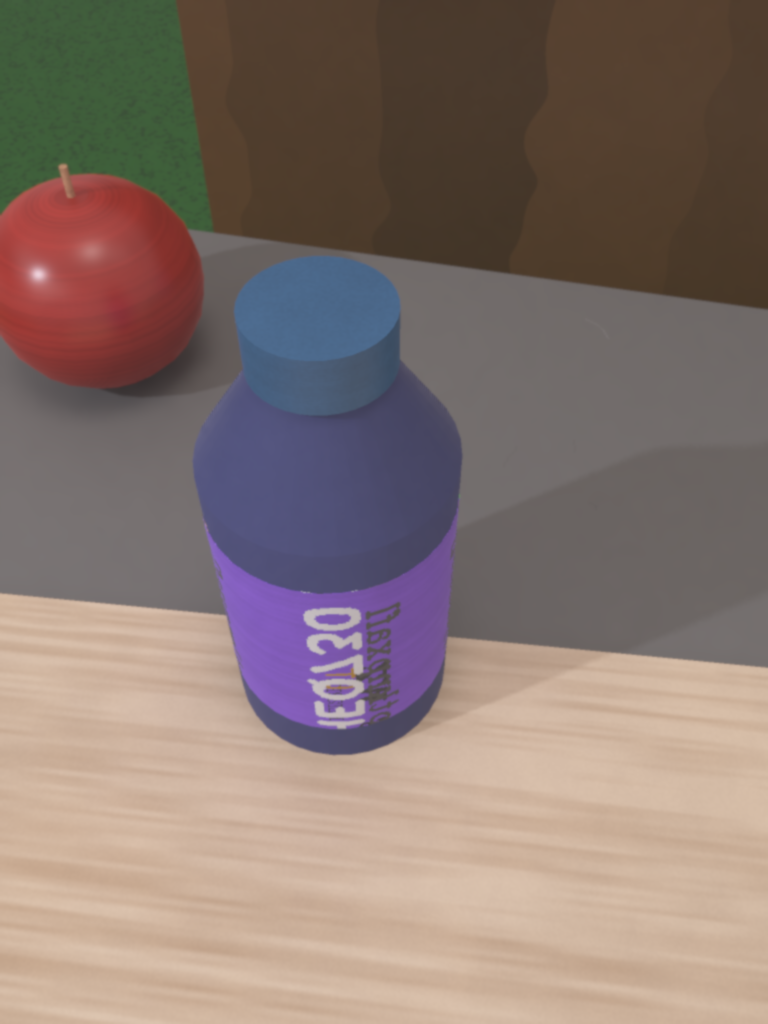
- What's the straight distance from the bottle at pixel (331, 509) over to the spot at (720, 11)? Answer in cm. Use a full sentence.
- Measured in 3D, the distance from the bottle at pixel (331, 509) to the spot at (720, 11) is 43.7 cm.
- Of the two, the spot at (426, 515) and the spot at (466, 751), which is closest to the camera? Use a full sentence.
- Of the two, the spot at (426, 515) and the spot at (466, 751), the one nearest the camera is the spot at (426, 515).
- How far does the spot at (375, 329) sit from the spot at (683, 592)? Answer in cm. Use a full sentence.
- The direct distance between the spot at (683, 592) and the spot at (375, 329) works out to 15.8 cm.
- Along the viewing direction, how far away is the bottle at pixel (331, 509)? Answer in cm. Use a full sentence.
- From where the picture was taken, the bottle at pixel (331, 509) is about 18.2 cm away.
- What's the camera depth reading for the spot at (226, 591)? Answer in cm. Tell me briefly.
- The spot at (226, 591) sits 21.5 cm from the camera.
- ok so the spot at (720, 11) and the spot at (392, 330), which one is further away from the camera in this shot
Use a full sentence.
- Of the spot at (720, 11) and the spot at (392, 330), the more remote from the camera is the spot at (720, 11).
